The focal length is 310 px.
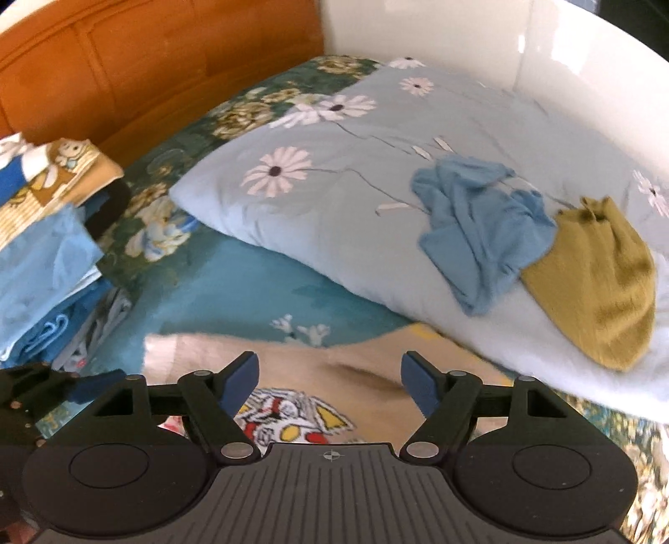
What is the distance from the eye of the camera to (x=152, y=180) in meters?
0.69

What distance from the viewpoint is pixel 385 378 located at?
1.206 ft

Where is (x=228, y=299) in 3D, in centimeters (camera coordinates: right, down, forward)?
(-16.5, 2.1, 48.7)

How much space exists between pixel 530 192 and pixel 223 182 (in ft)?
1.83

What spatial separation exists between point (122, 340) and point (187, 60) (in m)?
0.86

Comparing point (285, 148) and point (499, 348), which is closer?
point (499, 348)

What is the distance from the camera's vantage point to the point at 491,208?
46.5cm

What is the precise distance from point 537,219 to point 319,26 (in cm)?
134.3

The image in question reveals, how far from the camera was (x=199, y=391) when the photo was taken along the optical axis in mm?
80

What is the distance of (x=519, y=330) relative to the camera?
0.38 meters

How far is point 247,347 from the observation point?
41.6 centimetres

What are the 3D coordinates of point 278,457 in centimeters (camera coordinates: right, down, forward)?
(-1.0, 3.4, 5.5)

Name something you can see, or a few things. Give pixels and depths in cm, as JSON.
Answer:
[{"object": "sweater", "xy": [317, 364], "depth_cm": 39.3}, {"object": "blue garment", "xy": [476, 226], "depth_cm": 46.3}]

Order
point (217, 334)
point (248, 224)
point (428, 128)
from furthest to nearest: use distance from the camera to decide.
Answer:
point (428, 128) → point (248, 224) → point (217, 334)

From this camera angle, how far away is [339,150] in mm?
608

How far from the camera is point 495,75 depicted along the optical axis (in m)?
1.07

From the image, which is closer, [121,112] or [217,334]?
[217,334]

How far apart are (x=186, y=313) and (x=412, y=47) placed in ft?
5.06
